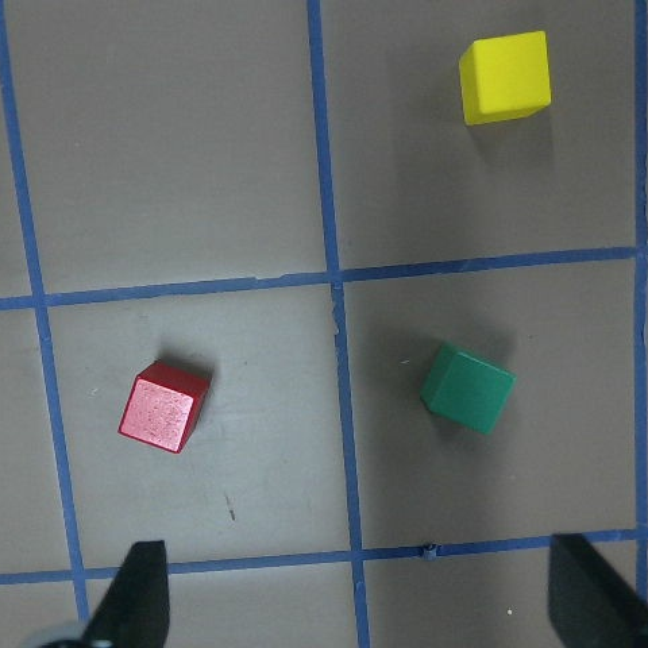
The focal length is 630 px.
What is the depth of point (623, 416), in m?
0.511
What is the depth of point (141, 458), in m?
0.523
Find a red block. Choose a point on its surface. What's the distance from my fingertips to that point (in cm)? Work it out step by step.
Where the fingertips would meet: at (353, 551), depth ≈ 16.0 cm
Red block: at (164, 404), depth ≈ 46.5 cm
Ahead = object depth − fingertip depth = 46.5 − 16.0 = 30.5 cm
Right of the fingertips ≈ -11.7 cm
Down from the fingertips ≈ 0.0 cm
Straight-line distance = √(ahead² + right² + down²) = √(30.5² + (-11.7)² + 0.0²) = 32.7 cm
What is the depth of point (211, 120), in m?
0.482
